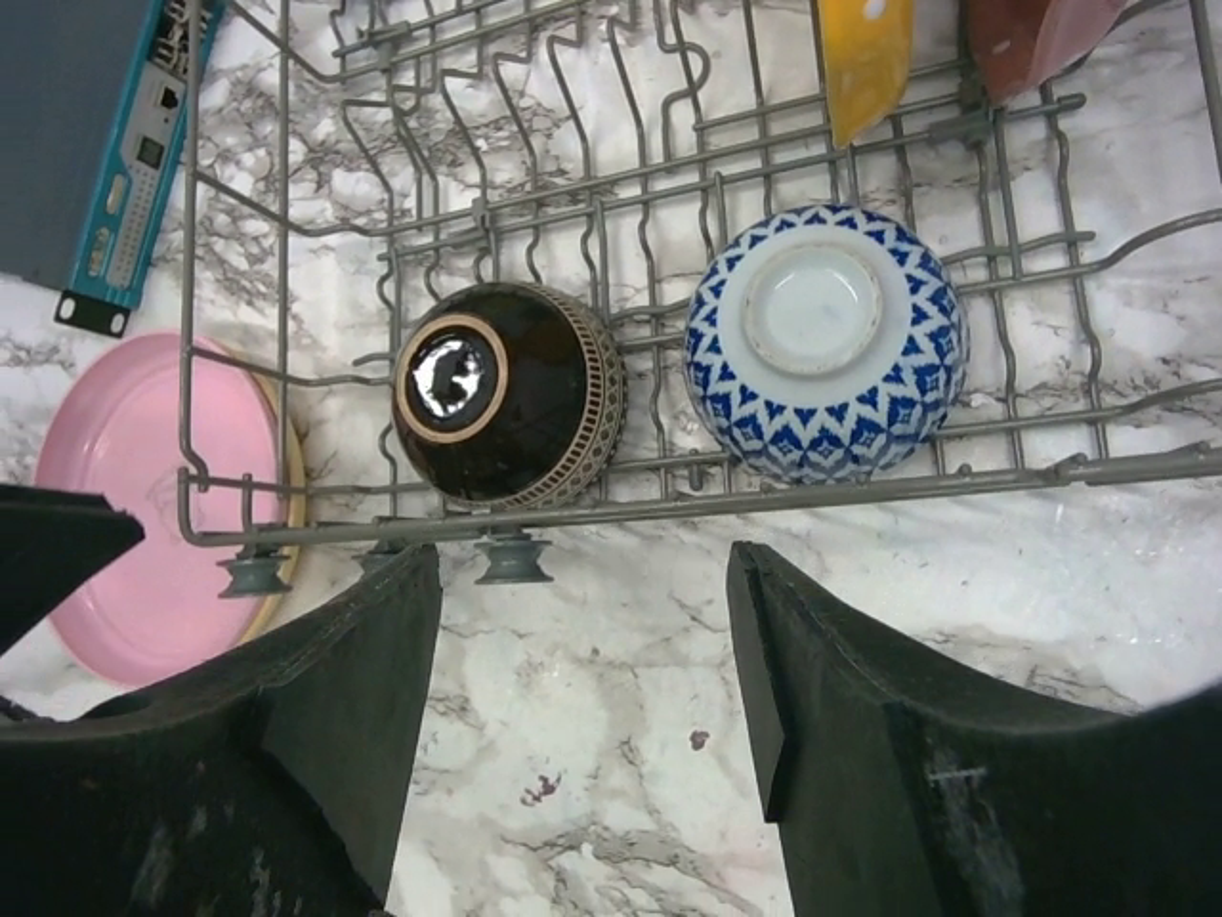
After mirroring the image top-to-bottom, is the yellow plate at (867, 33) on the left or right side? right
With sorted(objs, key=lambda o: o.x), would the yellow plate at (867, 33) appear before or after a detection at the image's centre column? after
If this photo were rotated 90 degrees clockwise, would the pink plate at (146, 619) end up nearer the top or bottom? top
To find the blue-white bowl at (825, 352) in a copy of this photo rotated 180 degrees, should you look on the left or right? left
